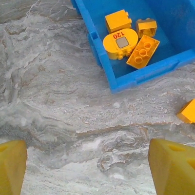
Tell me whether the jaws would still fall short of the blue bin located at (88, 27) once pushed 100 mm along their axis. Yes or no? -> yes
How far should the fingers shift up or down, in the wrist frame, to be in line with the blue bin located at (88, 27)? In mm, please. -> up by 20 mm
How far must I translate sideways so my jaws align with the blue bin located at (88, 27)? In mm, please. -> right by 4 mm
